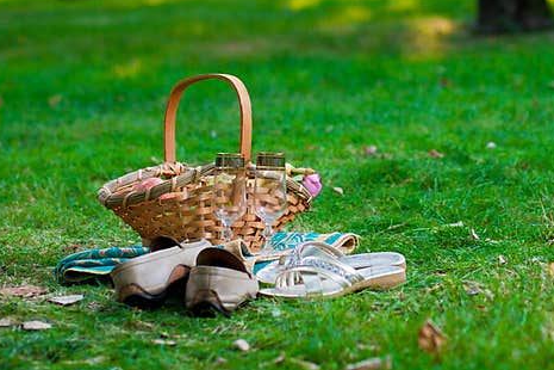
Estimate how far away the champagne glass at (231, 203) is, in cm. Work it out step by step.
Endpoints: (229, 153), (229, 243)
True size: about 37.0 cm
Size in the image = 243 - 153 = 90 px
Focal length: about 1250 px
Distance from the camera = focal length * true size / size in the image = 1250 * 37.0 / 90 = 513.9 cm
